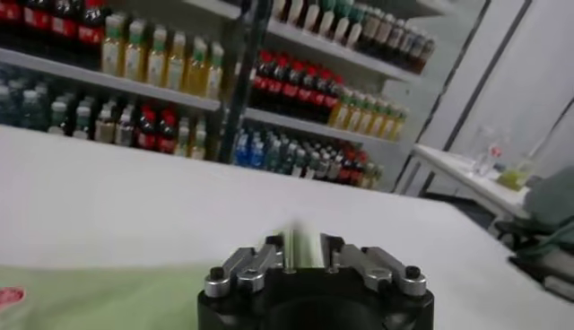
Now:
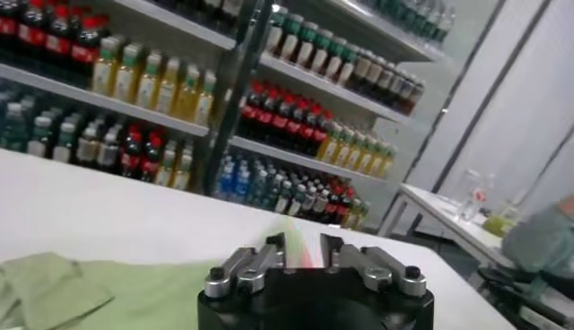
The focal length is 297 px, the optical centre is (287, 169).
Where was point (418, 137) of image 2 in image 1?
[430, 97]
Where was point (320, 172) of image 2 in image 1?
[332, 139]
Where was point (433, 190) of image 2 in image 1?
[445, 147]
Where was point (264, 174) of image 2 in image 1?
[277, 144]
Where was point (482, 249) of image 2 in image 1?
[499, 203]
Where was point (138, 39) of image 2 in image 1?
[141, 15]
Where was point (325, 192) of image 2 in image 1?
[338, 158]
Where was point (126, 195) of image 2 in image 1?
[163, 170]
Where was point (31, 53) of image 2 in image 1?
[39, 38]
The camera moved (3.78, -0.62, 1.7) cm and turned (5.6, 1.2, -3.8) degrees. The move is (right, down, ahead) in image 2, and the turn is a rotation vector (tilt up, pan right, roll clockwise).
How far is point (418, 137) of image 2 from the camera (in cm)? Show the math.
In image 1: (430, 97)
Lens distortion: small
With the camera's turn undone = (430, 97) rotated by (-5.6, -1.2, 3.8) degrees = (423, 137)
Shift in x = 423 - 418 = 5 px, too small to triangulate
Estimated depth: about 148.1 cm
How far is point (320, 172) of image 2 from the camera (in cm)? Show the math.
In image 1: (332, 139)
Lens distortion: small
With the camera's turn undone = (332, 139) rotated by (-5.6, -1.2, 3.8) degrees = (326, 171)
Shift in x = 326 - 320 = 6 px, too small to triangulate
Estimated depth: about 168.8 cm
